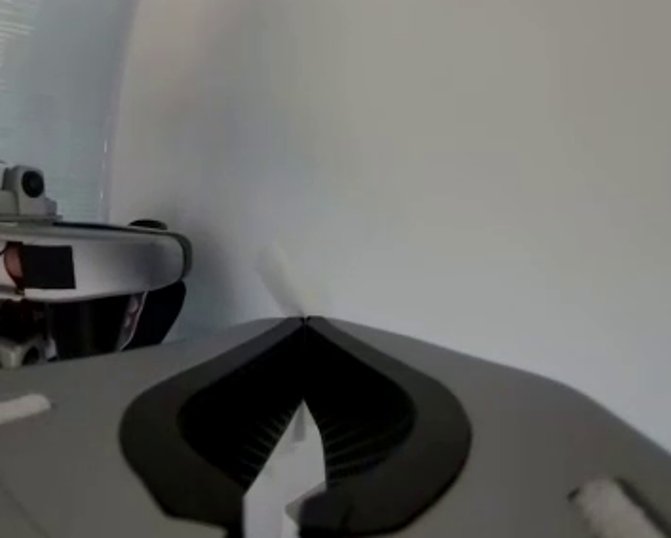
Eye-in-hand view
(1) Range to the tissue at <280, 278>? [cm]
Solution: Around 67.2 centimeters.
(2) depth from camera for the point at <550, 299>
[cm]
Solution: 35.3 centimeters.
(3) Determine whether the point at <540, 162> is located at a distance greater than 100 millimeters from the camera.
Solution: Yes
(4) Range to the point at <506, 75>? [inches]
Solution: It's roughly 11.9 inches from the lens.
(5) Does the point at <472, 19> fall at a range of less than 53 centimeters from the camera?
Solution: Yes
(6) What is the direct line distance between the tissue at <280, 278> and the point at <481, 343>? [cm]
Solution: Around 43.2 centimeters, point to point.
